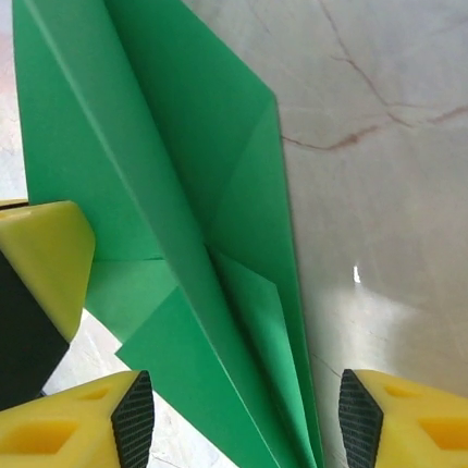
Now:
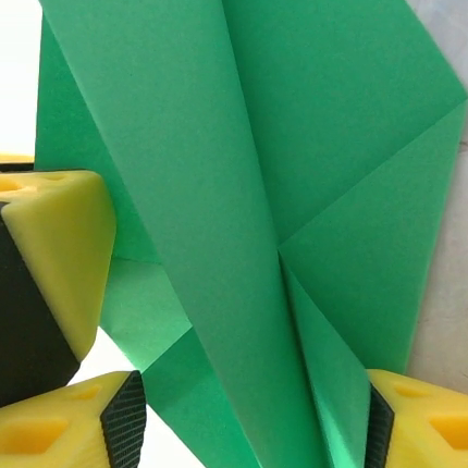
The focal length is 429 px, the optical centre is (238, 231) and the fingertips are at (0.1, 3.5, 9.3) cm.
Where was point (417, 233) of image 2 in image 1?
[276, 206]
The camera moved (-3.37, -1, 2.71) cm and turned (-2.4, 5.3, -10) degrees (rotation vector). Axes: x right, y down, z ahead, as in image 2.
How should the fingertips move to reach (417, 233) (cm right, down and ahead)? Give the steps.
In image 1: (276, 206)
Lens distortion: small
Without the rotation = (276, 206) rotated by (2.4, -5.3, 10) degrees = (242, 192)
Shift in x = 242 − 417 = -175 px
Pixels from centre = 242 − 238 = 4 px
Depth = (focal length × move right − pixels from centre × move ahead) / shift = (429 × (-3.37) − 4 × 2.71) / (-175) = (-1445.73 − 10.84) / (-175) = -1456.57 / (-175) = 8.3 cm
Right of the camera = (x − centre x) × depth / focal length = (417 − 238) × 8.3 / 429 = 3.5 cm
Down from the camera = (y − centre y) × depth / focal length = (233 − 231) × 8.3 / 429 = 0.0 cm
From the fingertips = (right, down, depth) − fingertips = (3.5, 0.0, 8.3) − (0.1, 3.5, 9.3) = (3.4, -3.5, -1.0) cm
Would the fingertips close on that exact spot? no
